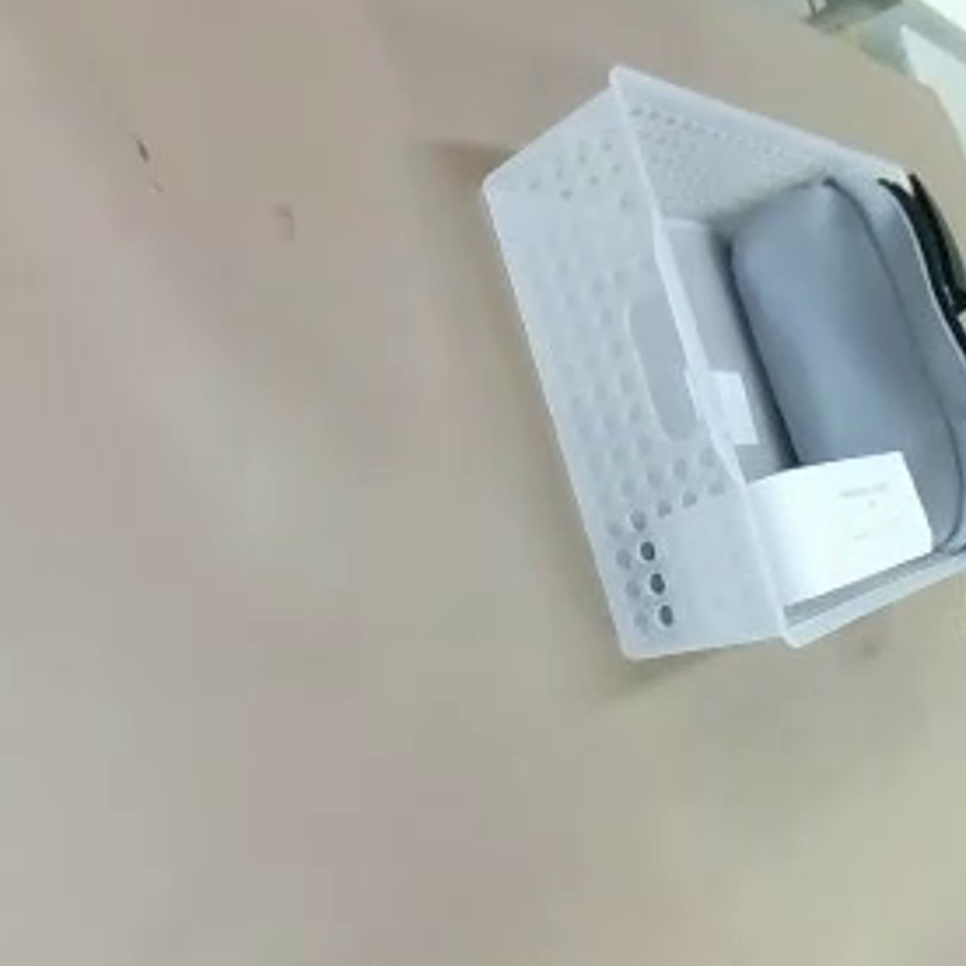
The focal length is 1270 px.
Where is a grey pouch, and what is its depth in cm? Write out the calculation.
Pixel: (845, 264)
Edges: (817, 184), (939, 550)
Span in the image = √((939 − 817)² + (550 − 184)²) = 386 px
Physical span ≈ 18.2 cm
Depth = focal length × physical span ÷ span in the image = 1270 × 18.2 ÷ 386 = 59.9 cm
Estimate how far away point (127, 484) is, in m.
0.312
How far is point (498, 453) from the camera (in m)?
0.439
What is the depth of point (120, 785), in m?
0.290
